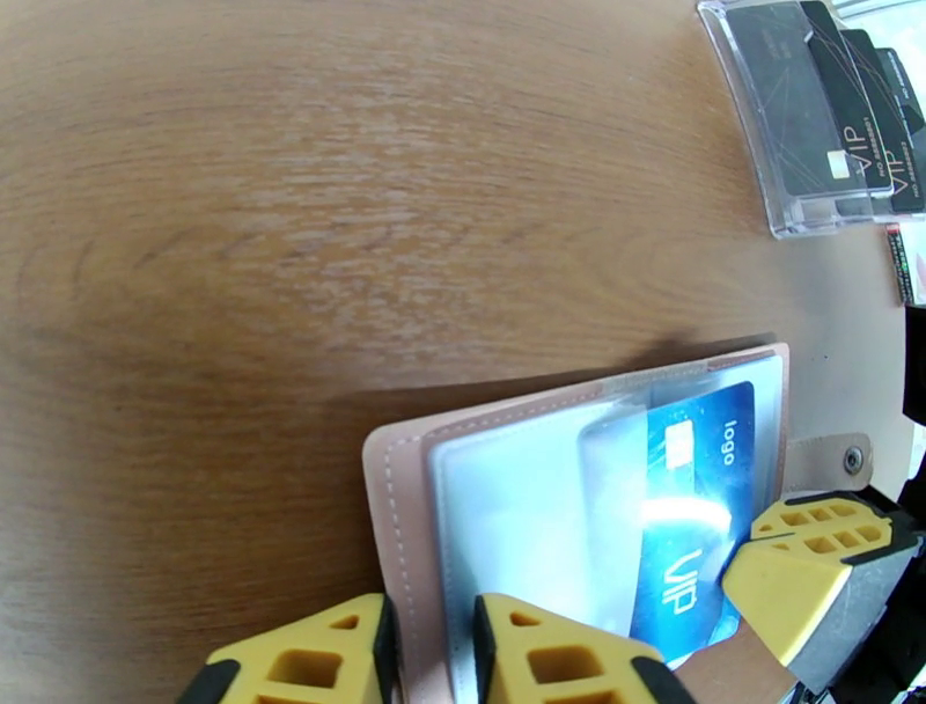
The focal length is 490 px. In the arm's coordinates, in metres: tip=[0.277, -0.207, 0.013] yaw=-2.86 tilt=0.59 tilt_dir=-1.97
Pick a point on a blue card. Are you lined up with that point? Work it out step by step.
Blue card: at (695, 499)
Where the gripper would land: (456, 604)
Error right in the picture ≈ 0.060 m
Error up in the picture ≈ 0.015 m
Picture right, in the arm's axes = (cos(yaw), sin(yaw)) = (cos(-2.86), sin(-2.86)) = (-0.961, -0.278)
Picture up, in the arm's axes = (-sin(yaw), cos(yaw)) = (0.278, -0.961)
Move = error right × picture right + error up × picture up = 0.060 × (-0.961, -0.278) + 0.015 × (0.278, -0.961) = (-0.053, -0.031) m
New position = tip + move = (0.277, -0.207) + (-0.053, -0.031) = (0.224, -0.238) m
Distance to move = √((-0.053)² + (-0.031)²) = 0.061 m
Lined up (within 0.02 m)? 0.061 ≥ 0.02, so no
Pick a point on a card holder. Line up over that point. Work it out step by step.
Card holder: at (401, 511)
Where the gripper would land: (456, 604)
Error right in the picture ≈ -0.012 m
Error up in the picture ≈ 0.022 m
Picture right, in the arm's axes = (cos(yaw), sin(yaw)) = (cos(-2.86), sin(-2.86)) = (-0.961, -0.278)
Picture up, in the arm's axes = (-sin(yaw), cos(yaw)) = (0.278, -0.961)
Move = error right × picture right + error up × picture up = -0.012 × (-0.961, -0.278) + 0.022 × (0.278, -0.961) = (0.018, -0.018) m
New position = tip + move = (0.277, -0.207) + (0.018, -0.018) = (0.295, -0.225) m
Distance to move = √(0.018² + (-0.018)²) = 0.025 m
Lined up already (within 0.02 m)? 0.025 ≥ 0.02, so no
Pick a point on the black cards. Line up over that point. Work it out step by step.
Black cards: at (803, 122)
Where the gripper would land: (456, 604)
Error right in the picture ≈ 0.143 m
Error up in the picture ≈ 0.142 m
Picture right, in the arm's axes = (cos(yaw), sin(yaw)) = (cos(-2.86), sin(-2.86)) = (-0.961, -0.278)
Picture up, in the arm's axes = (-sin(yaw), cos(yaw)) = (0.278, -0.961)
Move = error right × picture right + error up × picture up = 0.143 × (-0.961, -0.278) + 0.142 × (0.278, -0.961) = (-0.098, -0.176) m
New position = tip + move = (0.277, -0.207) + (-0.098, -0.176) = (0.179, -0.383) m
Distance to move = √((-0.098)² + (-0.176)²) = 0.201 m
Lined up already (within 0.02 m)? 0.201 ≥ 0.02, so no
